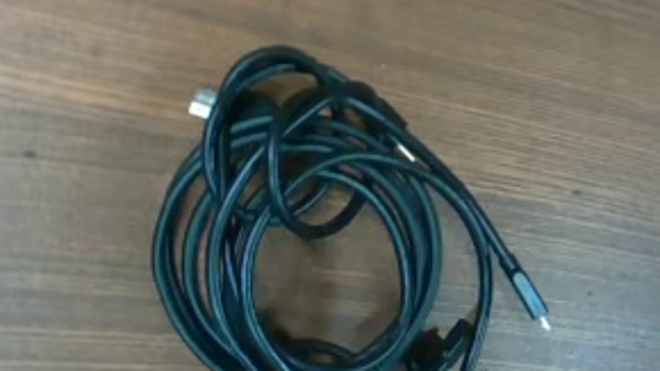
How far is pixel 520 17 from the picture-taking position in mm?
373

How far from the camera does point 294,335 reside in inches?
12.65

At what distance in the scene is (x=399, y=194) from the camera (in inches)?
11.75

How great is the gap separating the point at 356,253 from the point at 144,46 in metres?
0.13

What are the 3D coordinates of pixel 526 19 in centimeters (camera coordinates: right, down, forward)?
(9.7, -8.1, 37.4)

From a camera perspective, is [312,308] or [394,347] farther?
[312,308]

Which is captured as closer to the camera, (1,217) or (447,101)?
(1,217)

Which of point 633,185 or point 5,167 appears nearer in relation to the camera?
point 5,167

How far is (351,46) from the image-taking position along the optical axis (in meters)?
0.34

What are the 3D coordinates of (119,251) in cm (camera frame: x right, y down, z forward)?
(-8.6, 2.7, 29.9)

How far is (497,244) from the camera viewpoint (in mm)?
320

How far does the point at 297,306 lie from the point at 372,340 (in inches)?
1.55

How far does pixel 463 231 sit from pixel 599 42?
0.412 feet

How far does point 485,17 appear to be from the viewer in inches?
14.43

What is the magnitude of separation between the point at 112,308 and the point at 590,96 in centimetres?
25.6

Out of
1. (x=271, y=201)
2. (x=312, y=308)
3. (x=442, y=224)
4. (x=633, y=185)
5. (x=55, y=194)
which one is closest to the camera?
(x=271, y=201)

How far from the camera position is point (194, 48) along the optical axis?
31.8 cm

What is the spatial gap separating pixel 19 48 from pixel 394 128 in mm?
152

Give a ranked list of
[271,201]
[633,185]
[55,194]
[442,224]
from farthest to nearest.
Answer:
[633,185] > [442,224] > [55,194] > [271,201]

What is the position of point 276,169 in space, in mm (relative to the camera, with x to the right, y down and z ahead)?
(-19, -5, 268)

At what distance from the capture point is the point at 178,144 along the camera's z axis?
1.022 feet

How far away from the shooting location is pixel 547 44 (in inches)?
14.86

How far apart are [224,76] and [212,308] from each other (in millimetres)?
105
